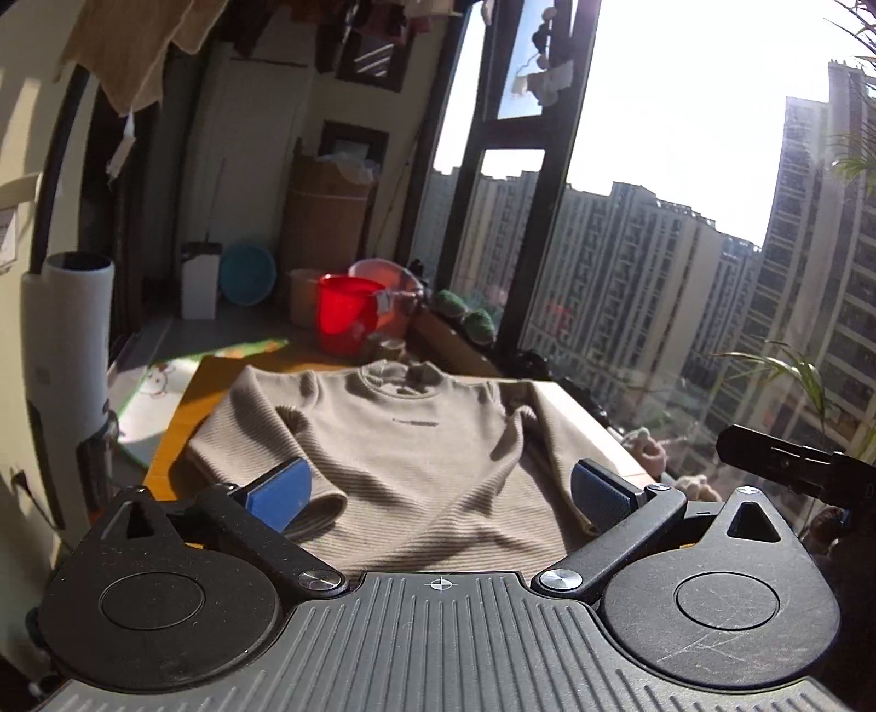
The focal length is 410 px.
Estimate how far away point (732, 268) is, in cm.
89.7
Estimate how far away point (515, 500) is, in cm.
40.7
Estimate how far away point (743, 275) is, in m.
0.87
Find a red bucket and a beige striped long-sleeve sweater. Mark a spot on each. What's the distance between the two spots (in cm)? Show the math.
Red bucket: pixel (345, 300), depth ~ 179.0 cm
Beige striped long-sleeve sweater: pixel (436, 473), depth ~ 42.1 cm
Offset in the image plane ~ 57.7 cm
Depth offset = 179.0 - 42.1 = 136.9 cm
Distance = sqrt(offset in the image plane**2 + depth offset**2) = sqrt(57.7**2 + 136.9**2) = 148.6 cm
